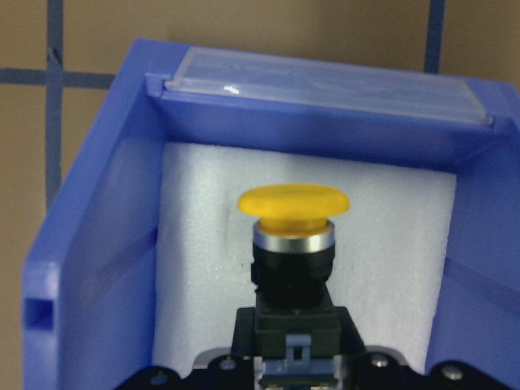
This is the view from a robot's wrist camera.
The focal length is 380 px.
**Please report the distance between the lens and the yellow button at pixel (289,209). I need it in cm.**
12.5cm

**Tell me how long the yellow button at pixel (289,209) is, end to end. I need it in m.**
0.037m

